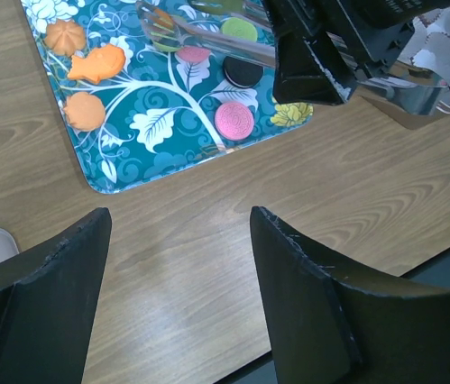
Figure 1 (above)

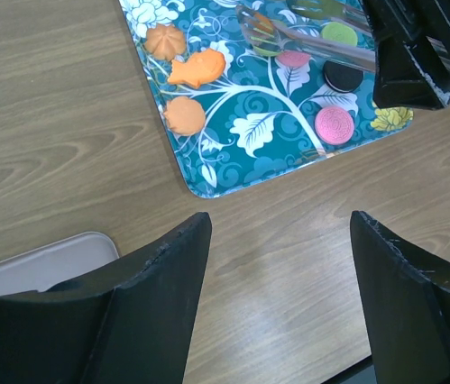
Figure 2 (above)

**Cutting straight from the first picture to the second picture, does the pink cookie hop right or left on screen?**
right

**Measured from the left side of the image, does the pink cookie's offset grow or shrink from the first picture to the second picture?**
grow

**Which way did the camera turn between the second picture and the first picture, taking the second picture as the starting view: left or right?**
right

